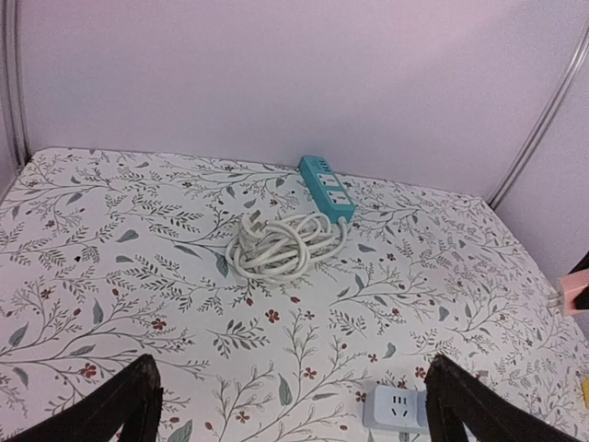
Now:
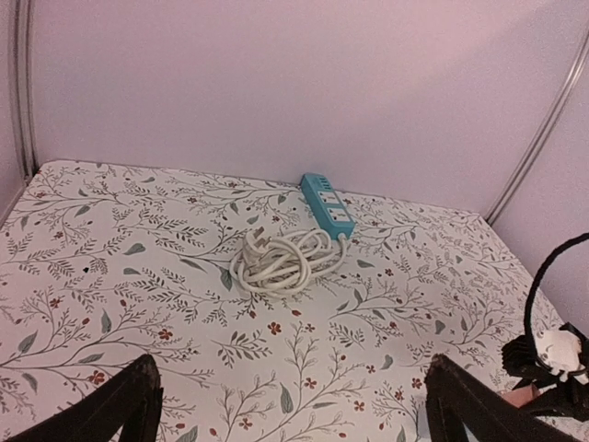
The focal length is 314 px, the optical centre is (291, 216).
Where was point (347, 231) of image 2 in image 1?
[347, 215]
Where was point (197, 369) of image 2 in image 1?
[191, 360]
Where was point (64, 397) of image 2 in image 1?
[56, 391]
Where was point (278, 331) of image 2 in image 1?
[276, 318]
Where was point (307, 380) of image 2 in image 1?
[307, 370]
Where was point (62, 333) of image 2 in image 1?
[53, 325]
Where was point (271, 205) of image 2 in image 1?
[269, 189]
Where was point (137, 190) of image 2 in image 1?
[131, 175]
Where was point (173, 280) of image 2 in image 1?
[167, 267]
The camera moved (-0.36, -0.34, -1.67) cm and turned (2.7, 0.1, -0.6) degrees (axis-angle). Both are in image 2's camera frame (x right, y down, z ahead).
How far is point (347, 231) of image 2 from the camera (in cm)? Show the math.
Same point in image 1: (347, 215)
Lens distortion: small
Without the rotation = (347, 215) rotated by (-2.7, -0.1, 0.6) degrees = (346, 230)
Parallax in x = 346 − 347 = -1 px, too small to triangulate
Depth by eye ≈ 52.6 cm
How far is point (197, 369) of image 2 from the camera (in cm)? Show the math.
Same point in image 1: (191, 360)
Lens distortion: too large to triangulate
Depth by eye ≈ 28.8 cm
